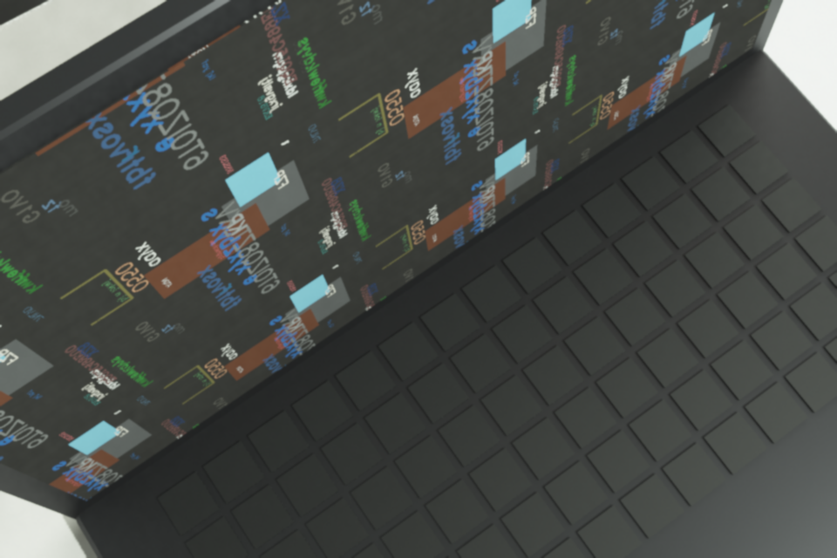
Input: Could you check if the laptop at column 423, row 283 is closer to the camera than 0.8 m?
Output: yes
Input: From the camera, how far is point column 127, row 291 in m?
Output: 0.262 m
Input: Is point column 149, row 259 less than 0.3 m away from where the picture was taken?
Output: yes
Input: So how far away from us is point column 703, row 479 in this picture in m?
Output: 0.361 m
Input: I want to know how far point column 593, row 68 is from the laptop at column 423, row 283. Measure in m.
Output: 0.105 m
